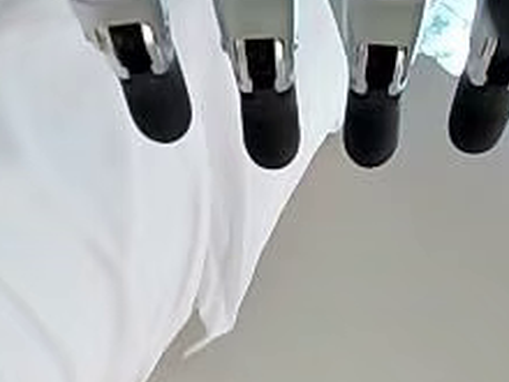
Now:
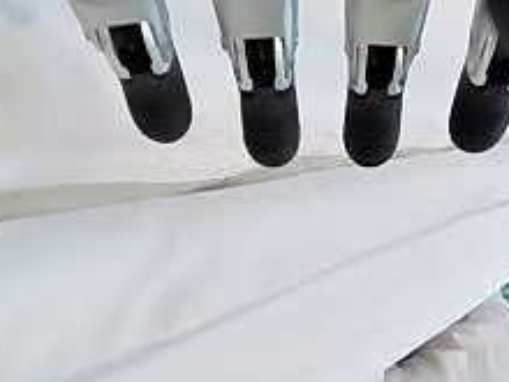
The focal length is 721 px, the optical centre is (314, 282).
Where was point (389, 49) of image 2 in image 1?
on the gripper
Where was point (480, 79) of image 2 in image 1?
on the gripper
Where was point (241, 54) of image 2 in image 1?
on the gripper
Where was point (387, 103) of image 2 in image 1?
on the gripper
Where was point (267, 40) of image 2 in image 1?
on the gripper
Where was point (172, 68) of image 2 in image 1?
on the gripper
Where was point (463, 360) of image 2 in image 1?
out of view
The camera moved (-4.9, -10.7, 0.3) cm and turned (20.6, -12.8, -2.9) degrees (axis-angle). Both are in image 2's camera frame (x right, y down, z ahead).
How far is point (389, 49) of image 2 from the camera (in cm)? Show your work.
Match in image 1: it moves with the camera, so can't triangulate
Depth ≈ 15.2 cm
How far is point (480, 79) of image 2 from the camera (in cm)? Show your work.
Match in image 1: it moves with the camera, so can't triangulate
Depth ≈ 16.1 cm
